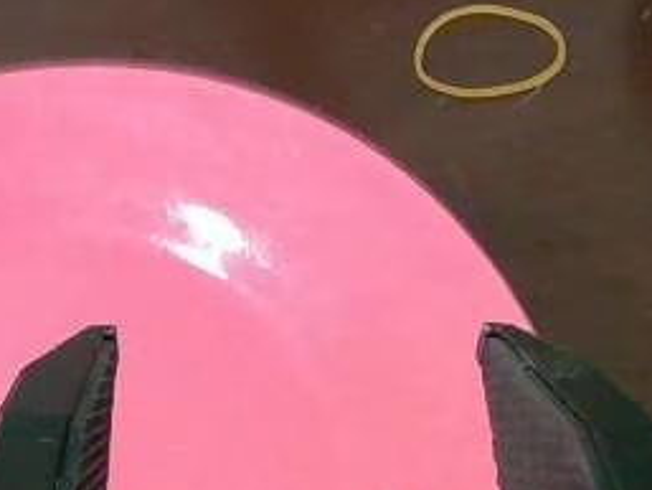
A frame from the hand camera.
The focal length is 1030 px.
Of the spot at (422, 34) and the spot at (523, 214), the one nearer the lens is the spot at (523, 214).
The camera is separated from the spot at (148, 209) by 213mm.
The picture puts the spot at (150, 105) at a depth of 220mm.
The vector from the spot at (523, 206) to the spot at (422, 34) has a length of 70mm.
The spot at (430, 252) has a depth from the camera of 178mm.
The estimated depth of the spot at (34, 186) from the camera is 222mm.
